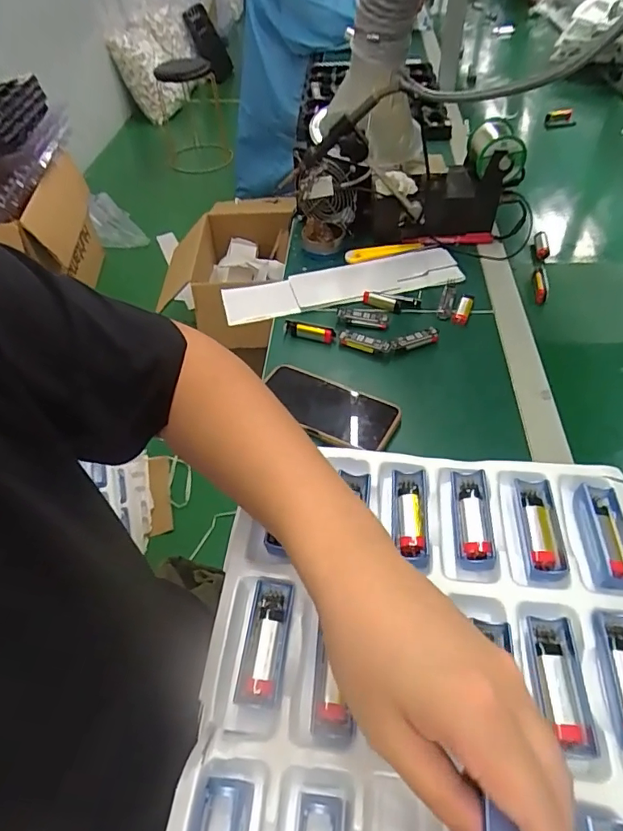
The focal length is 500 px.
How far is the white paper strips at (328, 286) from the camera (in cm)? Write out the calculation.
Edges: (224, 309), (457, 263)
Real size ≈ 34.1 cm
Size in the image = √((457 − 224)² + (309 − 263)²) = 237 px
Distance = focal length × real size ÷ size in the image = 500 × 34.1 ÷ 237 = 71.9 cm
